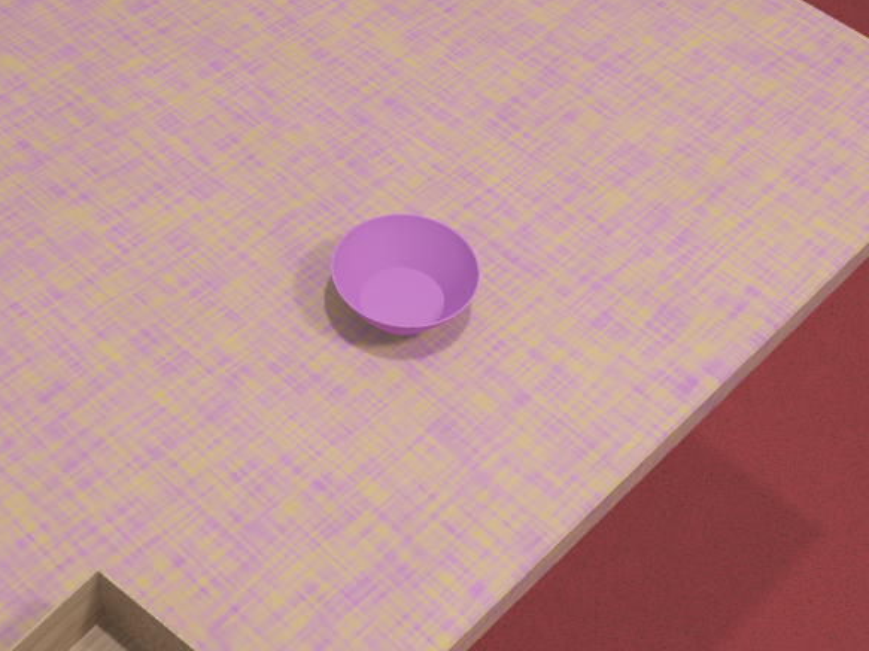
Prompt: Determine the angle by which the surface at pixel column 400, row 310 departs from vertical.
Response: 90 degrees.

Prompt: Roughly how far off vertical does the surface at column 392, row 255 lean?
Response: 34 degrees.

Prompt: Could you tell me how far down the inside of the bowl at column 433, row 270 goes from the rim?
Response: 2.7cm.

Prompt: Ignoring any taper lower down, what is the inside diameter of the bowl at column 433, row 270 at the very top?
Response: 7.9cm.

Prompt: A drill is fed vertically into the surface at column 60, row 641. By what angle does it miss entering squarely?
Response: 90 degrees.

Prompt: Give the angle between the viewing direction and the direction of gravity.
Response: 39 degrees.

